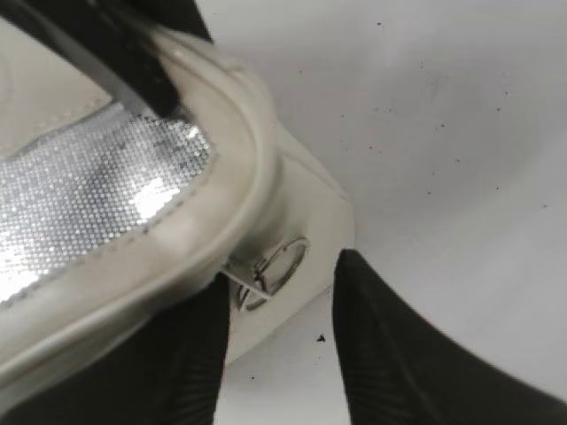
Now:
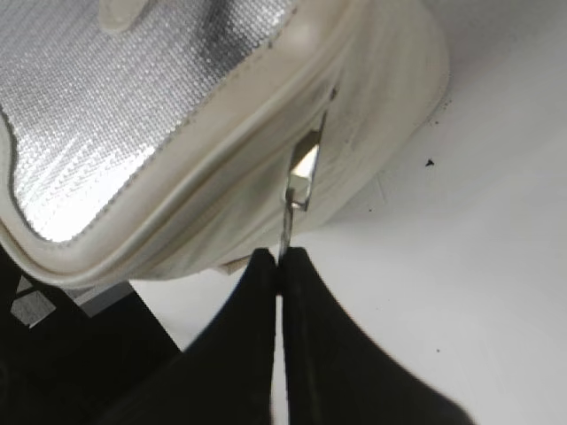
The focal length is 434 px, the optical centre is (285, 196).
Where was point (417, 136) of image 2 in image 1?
[313, 307]
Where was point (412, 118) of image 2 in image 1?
[308, 291]
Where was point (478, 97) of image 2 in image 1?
hidden
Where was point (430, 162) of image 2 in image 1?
[321, 338]
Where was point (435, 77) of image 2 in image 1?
[336, 255]
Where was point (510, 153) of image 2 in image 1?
hidden
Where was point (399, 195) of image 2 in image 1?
[285, 367]
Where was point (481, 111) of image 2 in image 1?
hidden
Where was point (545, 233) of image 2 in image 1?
out of view
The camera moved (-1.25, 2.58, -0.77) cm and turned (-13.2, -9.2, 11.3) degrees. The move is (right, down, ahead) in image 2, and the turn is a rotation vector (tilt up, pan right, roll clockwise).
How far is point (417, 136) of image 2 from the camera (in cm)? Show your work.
Match in image 1: (313, 307)
Lens distortion: small
With the camera's turn undone = (313, 307) rotated by (13.2, 9.2, -11.3) degrees = (394, 192)
Shift in y = 192 - 136 = 56 px
Pixels from centre = 192 - 196 = -4 px
Depth = (focal length · move down - pixels from centre · move ahead) / shift = (434 · 2.58 - (-4) · (-0.77)) / 56 = (1119.72 - 3.08) / 56 = 1116.64 / 56 = 19.9 cm
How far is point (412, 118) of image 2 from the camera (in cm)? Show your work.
Match in image 1: (308, 291)
Lens distortion: small
With the camera's turn undone = (308, 291) rotated by (13.2, 9.2, -11.3) degrees = (386, 178)
Shift in y = 178 - 118 = 60 px
Pixels from centre = 178 - 196 = -18 px
Depth = (focal length · move down - pixels from centre · move ahead) / shift = (434 · 2.58 - (-18) · (-0.77)) / 60 = (1119.72 - 13.86) / 60 = 1105.86 / 60 = 18.4 cm
